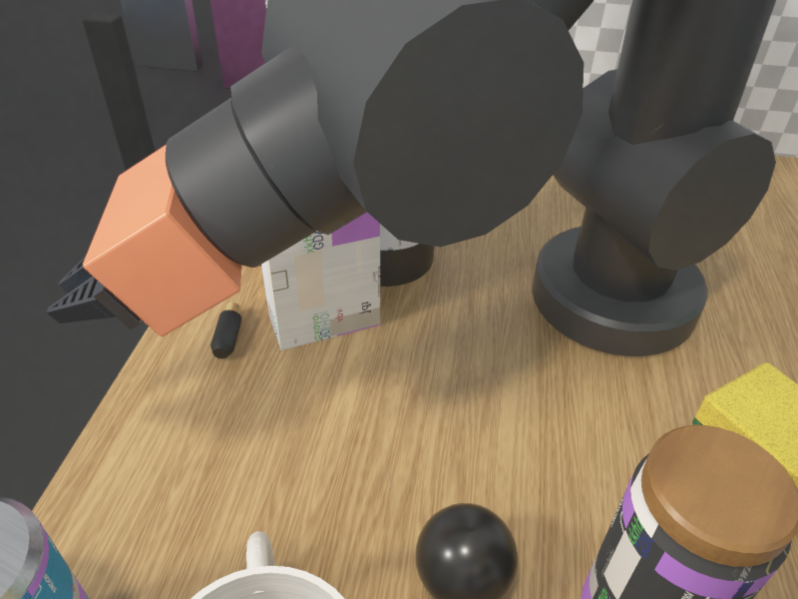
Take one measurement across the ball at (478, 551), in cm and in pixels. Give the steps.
Actual span ≈ 5.4 cm
Edge pixels: (416, 551), (517, 551)
Span in pixels = 517 − 416 = 101 px
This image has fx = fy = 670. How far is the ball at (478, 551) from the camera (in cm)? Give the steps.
Distance = focal length × actual span ÷ span in pixels = 670 × 5.4 ÷ 101 = 35.8 cm
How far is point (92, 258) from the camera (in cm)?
28.2
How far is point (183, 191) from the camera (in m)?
0.287
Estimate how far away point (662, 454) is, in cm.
29.2
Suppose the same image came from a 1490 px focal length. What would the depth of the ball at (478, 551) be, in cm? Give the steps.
Distance = focal length × actual span ÷ span in pixels = 1490 × 5.4 ÷ 101 = 79.7 cm
